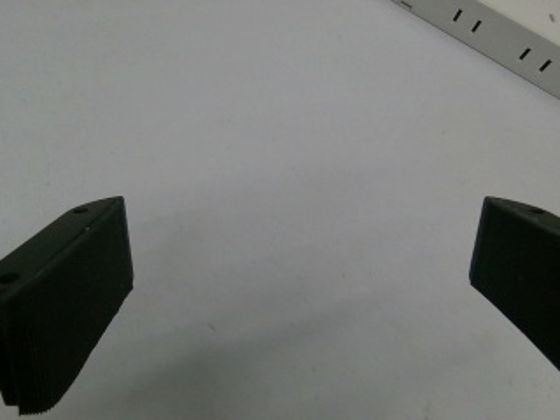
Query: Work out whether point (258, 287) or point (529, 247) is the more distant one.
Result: Point (258, 287)
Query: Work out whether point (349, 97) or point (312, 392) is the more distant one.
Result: Point (349, 97)
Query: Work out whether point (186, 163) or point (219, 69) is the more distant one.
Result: Point (219, 69)
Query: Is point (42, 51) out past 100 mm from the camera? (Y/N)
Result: Y
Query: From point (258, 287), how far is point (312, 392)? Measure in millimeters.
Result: Roughly 39 mm
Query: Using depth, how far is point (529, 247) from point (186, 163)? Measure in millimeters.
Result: Roughly 122 mm
